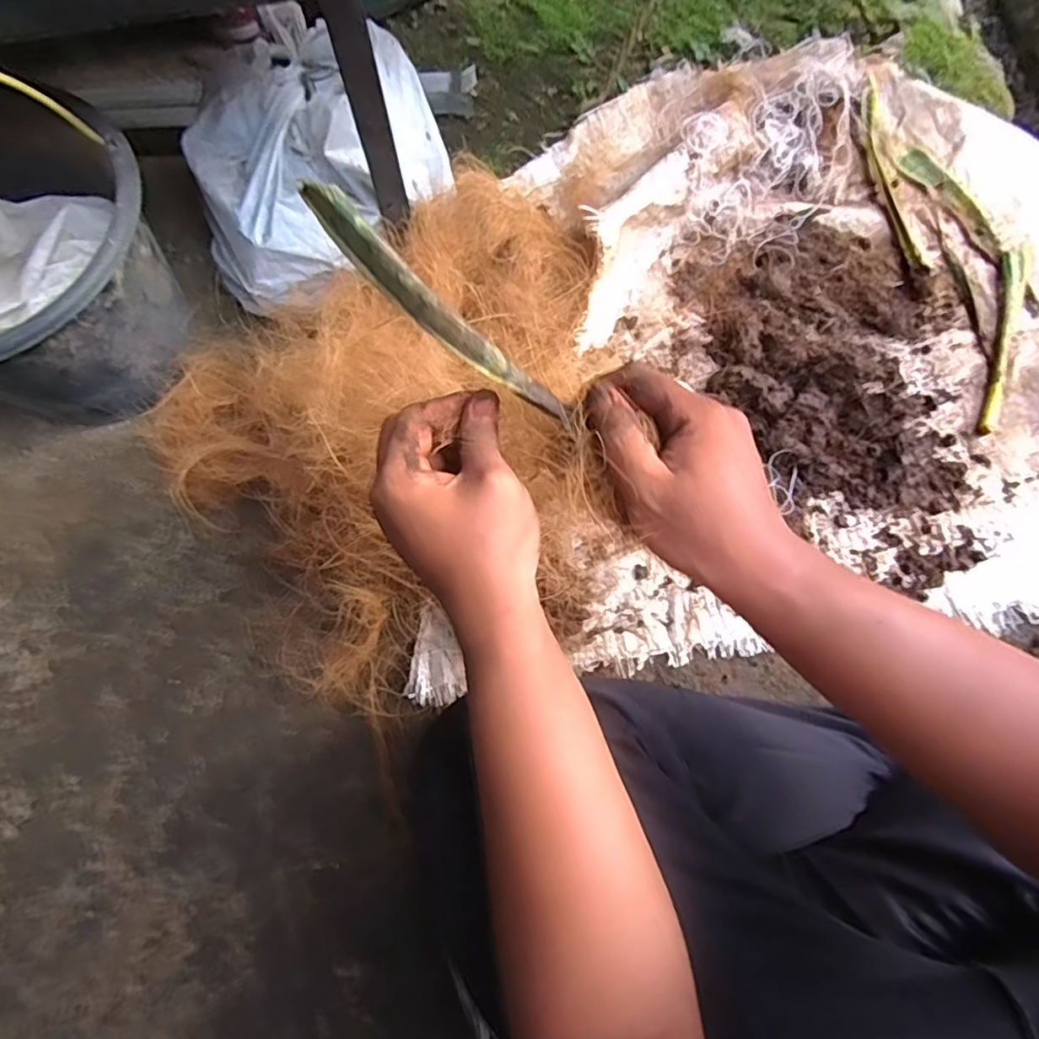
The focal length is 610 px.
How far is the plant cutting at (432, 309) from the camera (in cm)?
30.0
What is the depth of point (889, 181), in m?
0.700
